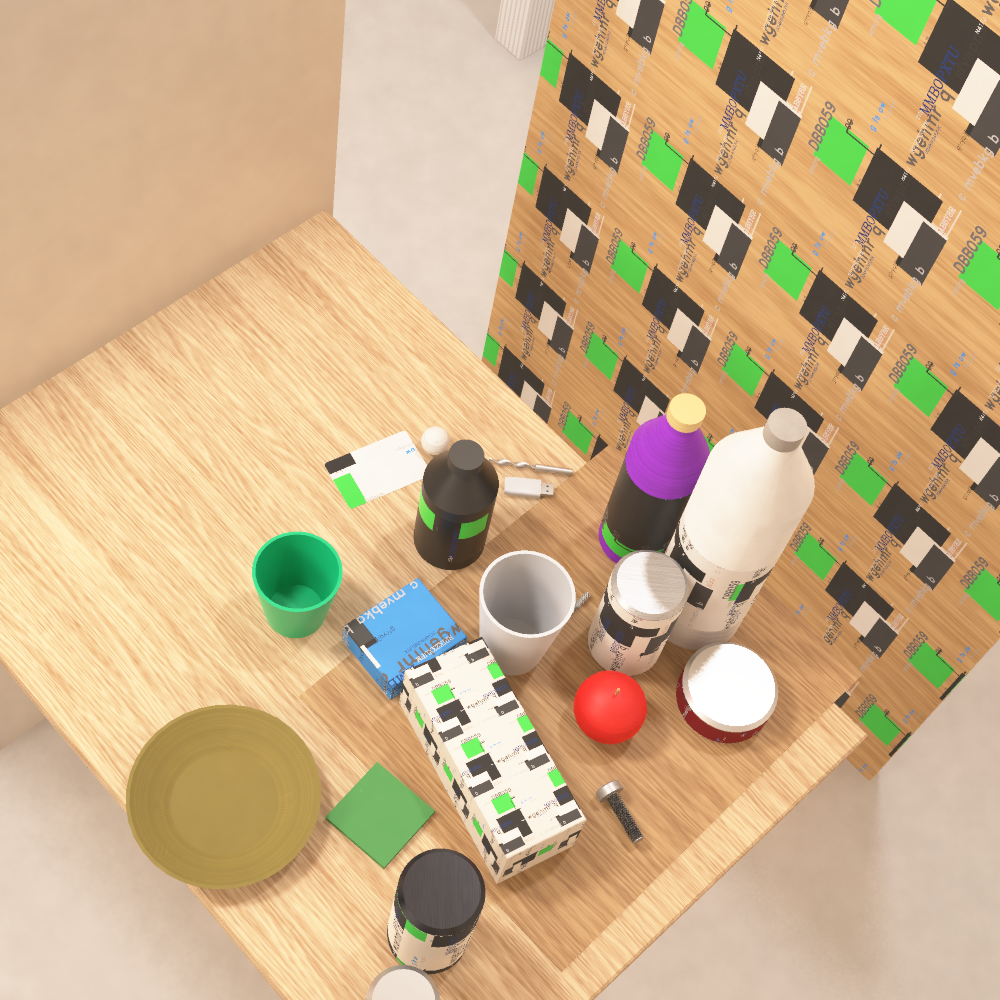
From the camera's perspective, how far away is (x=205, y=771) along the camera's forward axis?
138.0 cm

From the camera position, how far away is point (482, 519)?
1.438 meters

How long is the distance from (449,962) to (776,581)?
0.914 meters

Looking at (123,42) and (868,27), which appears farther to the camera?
(868,27)

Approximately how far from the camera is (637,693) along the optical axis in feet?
4.623

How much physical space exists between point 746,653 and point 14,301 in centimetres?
70.2

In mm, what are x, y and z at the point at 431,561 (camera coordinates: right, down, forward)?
(-62, 55, 1499)

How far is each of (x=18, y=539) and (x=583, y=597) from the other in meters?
0.502

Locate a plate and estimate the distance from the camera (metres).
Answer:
[223,796], 1.371 metres

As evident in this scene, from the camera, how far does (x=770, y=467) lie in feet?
4.158

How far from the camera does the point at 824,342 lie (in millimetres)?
1750

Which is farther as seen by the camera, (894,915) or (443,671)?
(894,915)

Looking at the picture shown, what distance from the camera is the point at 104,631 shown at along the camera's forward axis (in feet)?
4.705

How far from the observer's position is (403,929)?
125.1 centimetres

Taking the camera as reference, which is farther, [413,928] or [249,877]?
[249,877]

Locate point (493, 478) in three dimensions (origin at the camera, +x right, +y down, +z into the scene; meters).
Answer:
(-0.006, -0.018, 1.428)

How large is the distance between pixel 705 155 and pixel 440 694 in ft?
2.223

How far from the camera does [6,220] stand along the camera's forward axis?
4.401ft
